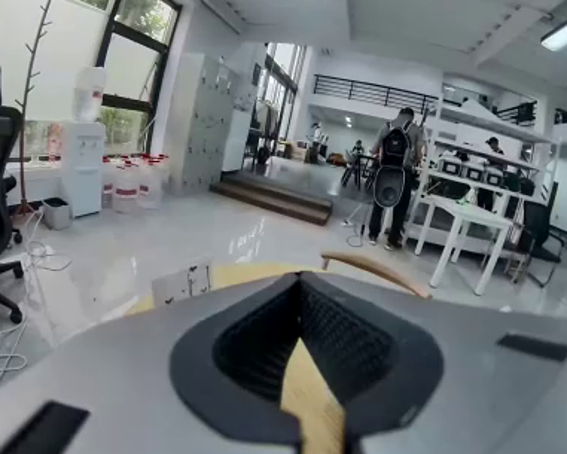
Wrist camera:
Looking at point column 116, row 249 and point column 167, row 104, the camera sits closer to point column 116, row 249.
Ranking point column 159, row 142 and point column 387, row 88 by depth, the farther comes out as point column 387, row 88.
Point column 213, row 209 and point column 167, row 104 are 1.53 m apart.
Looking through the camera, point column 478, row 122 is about 2.31 m away.
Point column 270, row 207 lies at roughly 3.19 m from the camera.
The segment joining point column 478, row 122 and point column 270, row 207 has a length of 3.28 m.
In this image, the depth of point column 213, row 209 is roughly 2.77 m.
